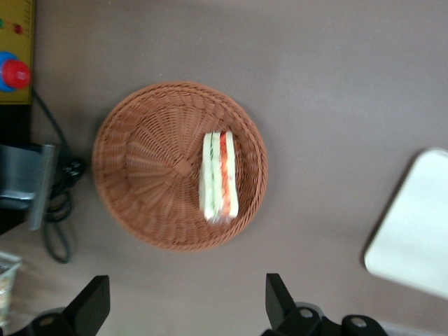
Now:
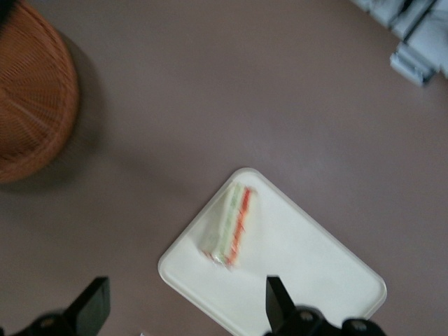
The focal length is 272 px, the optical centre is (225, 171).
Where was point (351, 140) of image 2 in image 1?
out of view
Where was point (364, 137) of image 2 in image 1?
out of view
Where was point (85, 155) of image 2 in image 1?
[268, 192]
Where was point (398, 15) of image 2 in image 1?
out of view
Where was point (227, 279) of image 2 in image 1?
[427, 252]
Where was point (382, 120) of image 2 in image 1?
out of view
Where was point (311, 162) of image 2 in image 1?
out of view
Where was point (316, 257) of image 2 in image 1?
out of view
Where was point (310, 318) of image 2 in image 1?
on the gripper
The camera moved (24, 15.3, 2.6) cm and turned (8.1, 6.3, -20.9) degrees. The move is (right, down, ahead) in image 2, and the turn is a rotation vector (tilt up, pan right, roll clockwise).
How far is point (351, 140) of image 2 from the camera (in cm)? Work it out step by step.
In image 1: out of view, so can't triangulate
Depth ≈ 48.6 cm
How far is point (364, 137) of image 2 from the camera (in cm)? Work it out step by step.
In image 1: out of view, so can't triangulate
Depth ≈ 48.6 cm
